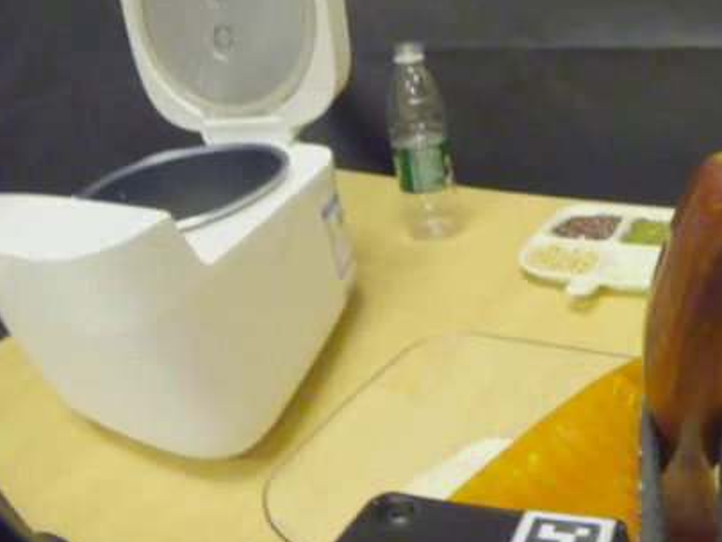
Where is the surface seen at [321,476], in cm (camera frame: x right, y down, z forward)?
(-4.1, 14.3, 34.4)

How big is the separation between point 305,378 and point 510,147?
508 millimetres

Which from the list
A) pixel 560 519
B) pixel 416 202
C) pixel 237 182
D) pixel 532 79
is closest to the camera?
pixel 560 519

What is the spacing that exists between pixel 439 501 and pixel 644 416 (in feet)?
0.16

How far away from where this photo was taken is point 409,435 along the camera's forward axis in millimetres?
366

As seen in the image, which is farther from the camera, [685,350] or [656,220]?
[656,220]

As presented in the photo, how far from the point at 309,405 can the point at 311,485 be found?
85 millimetres

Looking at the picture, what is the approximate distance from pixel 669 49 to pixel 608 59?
0.272 ft

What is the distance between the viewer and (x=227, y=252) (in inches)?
12.52

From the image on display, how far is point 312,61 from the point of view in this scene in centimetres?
43.2

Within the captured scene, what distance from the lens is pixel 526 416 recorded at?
1.162 feet

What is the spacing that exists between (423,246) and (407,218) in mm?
40

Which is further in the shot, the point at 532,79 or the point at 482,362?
the point at 532,79

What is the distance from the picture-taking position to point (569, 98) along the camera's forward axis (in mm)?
684

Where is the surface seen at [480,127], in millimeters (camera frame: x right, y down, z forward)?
(167, -230, 775)

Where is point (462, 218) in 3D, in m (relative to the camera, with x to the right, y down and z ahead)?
(0.119, -0.069, 0.651)

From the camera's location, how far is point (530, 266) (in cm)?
50.3

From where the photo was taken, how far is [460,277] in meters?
0.54

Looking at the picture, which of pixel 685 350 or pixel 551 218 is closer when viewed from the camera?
pixel 685 350

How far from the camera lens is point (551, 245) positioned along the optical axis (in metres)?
0.53

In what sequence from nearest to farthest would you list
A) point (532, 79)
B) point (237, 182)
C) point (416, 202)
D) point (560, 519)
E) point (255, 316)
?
point (560, 519), point (255, 316), point (237, 182), point (416, 202), point (532, 79)

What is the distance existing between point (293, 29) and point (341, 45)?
4.4 centimetres

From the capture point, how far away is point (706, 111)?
1.873ft
